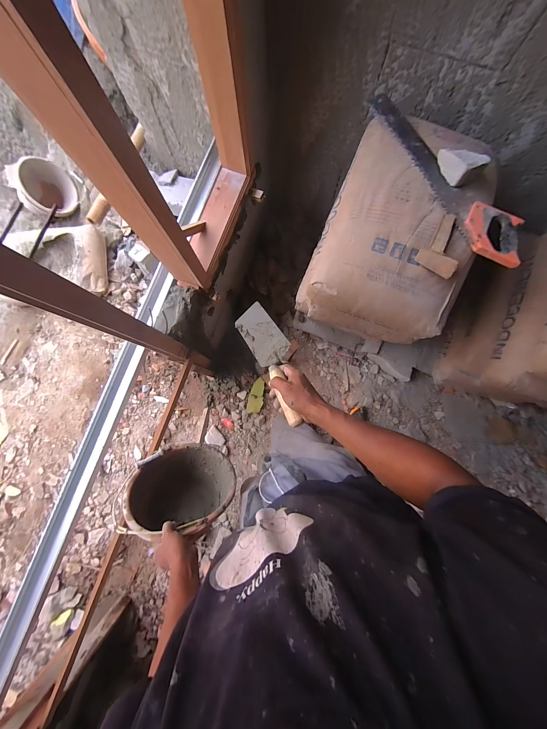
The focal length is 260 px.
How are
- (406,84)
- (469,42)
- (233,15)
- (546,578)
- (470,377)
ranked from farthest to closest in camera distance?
(470,377) > (406,84) > (469,42) > (233,15) > (546,578)

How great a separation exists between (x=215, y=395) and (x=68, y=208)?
4.804 feet

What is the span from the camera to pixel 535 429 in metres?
1.46

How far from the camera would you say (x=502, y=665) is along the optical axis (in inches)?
5.17

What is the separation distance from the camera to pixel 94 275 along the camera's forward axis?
1465 mm

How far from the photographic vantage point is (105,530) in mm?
1297

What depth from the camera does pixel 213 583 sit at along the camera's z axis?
0.968 ft

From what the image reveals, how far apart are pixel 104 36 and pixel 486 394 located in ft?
7.15

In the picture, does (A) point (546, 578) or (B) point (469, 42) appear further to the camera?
(B) point (469, 42)

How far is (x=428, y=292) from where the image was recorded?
658 mm

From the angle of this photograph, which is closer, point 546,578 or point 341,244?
point 546,578

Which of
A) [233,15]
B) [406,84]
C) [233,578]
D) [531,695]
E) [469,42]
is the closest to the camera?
[531,695]

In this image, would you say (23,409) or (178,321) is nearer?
(178,321)

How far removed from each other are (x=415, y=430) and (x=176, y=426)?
1.27 metres

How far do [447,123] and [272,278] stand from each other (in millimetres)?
845

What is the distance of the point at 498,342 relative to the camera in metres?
0.86

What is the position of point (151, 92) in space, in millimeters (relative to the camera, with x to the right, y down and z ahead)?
(-474, -1063, 1030)

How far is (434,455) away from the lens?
1.269 feet

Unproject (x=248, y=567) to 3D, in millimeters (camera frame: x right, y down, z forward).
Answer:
(-28, 221, 288)

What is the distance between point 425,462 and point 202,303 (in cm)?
83.6

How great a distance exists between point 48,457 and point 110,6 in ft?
5.90

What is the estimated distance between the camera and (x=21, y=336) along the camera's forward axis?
5.167 ft

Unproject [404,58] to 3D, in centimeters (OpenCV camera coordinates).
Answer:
(34.2, -79.9, 68.9)
